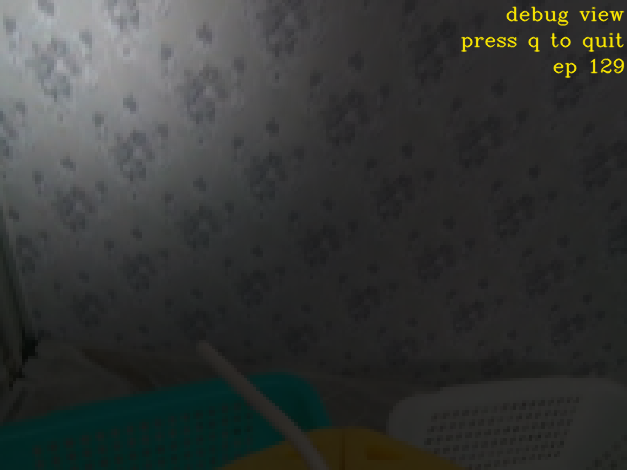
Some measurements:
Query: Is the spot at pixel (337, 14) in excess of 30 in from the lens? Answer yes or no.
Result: no
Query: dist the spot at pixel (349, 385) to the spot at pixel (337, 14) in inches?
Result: 15.2
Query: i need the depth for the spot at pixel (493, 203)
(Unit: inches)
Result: 18.5
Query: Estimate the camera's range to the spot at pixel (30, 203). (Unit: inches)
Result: 19.2
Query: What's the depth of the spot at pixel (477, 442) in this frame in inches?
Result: 18.4
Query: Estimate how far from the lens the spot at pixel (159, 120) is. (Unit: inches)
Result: 17.3
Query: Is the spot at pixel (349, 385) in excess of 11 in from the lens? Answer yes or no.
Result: yes
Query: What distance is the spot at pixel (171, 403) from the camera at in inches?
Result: 15.7
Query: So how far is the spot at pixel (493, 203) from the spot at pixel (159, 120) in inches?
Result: 11.9
